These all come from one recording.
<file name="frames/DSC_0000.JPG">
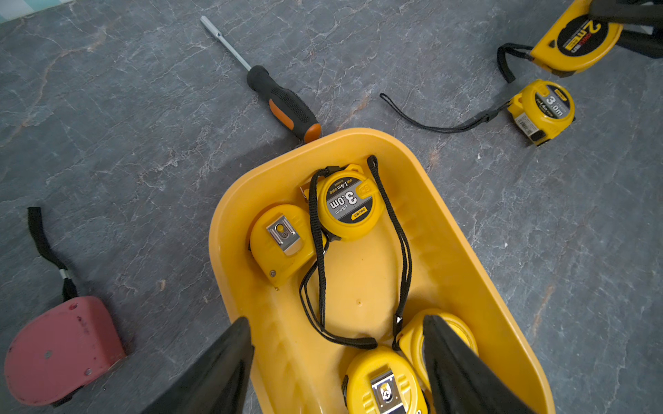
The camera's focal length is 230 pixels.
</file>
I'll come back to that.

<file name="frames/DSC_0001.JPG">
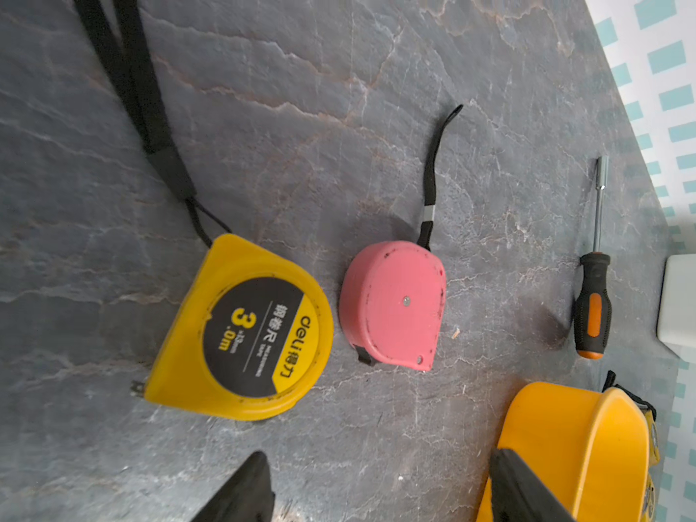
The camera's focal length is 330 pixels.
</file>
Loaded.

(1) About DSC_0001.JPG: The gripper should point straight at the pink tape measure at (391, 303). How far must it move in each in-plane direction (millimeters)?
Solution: right by 7 millimeters / up by 9 millimeters
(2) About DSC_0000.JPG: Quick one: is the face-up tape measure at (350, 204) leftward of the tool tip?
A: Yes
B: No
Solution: B
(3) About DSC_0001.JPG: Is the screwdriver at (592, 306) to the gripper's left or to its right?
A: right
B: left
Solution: A
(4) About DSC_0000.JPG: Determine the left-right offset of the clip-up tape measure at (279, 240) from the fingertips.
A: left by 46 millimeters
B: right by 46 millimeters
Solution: A
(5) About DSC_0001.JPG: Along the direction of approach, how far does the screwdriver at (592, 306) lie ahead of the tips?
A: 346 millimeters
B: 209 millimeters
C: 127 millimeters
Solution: B
